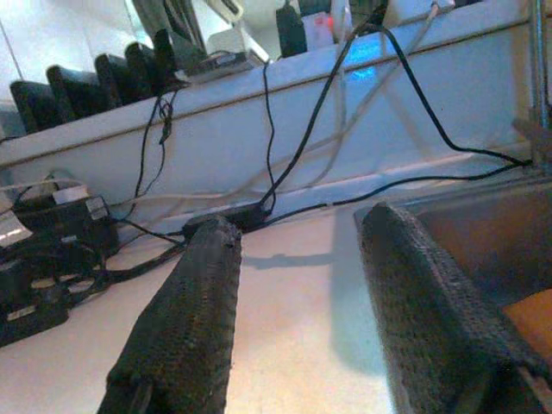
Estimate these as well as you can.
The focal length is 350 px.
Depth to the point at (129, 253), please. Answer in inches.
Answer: 23.8 in from the camera.
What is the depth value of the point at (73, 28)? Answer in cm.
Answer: The depth is 92.0 cm.
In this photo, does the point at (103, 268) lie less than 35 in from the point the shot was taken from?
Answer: yes
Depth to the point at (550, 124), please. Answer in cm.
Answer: Close to 44.5 cm.
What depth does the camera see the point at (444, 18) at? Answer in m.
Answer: The point at (444, 18) sits about 0.457 m away.
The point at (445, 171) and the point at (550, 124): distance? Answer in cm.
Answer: That's roughly 14.4 cm.
